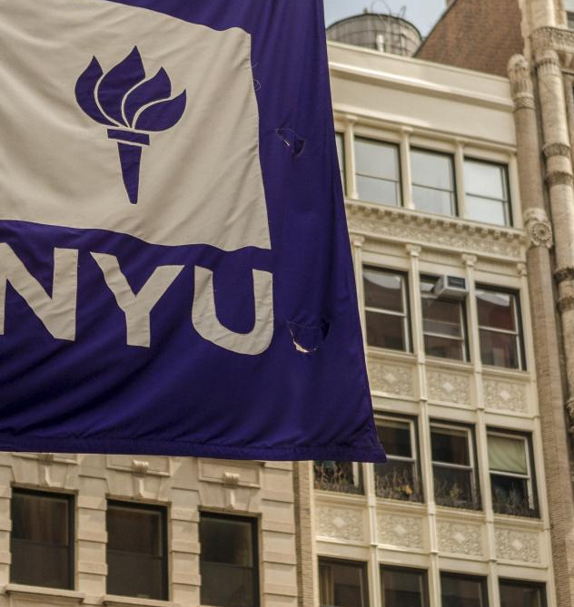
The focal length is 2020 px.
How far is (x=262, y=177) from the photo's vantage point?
18339 millimetres

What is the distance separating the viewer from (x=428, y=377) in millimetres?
48777

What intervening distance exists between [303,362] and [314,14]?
11.7 feet

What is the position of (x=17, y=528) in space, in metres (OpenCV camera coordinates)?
(-5.69, 4.76, 42.80)

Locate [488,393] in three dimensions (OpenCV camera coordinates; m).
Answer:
(4.93, 2.20, 49.42)

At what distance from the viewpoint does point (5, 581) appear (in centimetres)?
4169

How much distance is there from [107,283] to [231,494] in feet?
93.1

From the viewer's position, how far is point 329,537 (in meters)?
45.8

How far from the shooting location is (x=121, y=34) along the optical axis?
18.0 metres

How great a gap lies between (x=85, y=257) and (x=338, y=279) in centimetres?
267

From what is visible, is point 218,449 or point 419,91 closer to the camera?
point 218,449

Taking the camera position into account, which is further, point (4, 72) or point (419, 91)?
point (419, 91)

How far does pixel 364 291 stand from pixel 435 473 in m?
4.76

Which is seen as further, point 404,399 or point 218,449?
point 404,399

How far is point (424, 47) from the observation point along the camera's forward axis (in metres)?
62.1

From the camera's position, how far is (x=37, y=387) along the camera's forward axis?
641 inches

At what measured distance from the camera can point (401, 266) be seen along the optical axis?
163 feet

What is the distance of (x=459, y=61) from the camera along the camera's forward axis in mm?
58636

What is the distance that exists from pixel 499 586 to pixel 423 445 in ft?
12.3

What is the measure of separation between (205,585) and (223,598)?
0.50 m

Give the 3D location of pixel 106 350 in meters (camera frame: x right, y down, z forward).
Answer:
(-1.49, 0.39, 16.76)
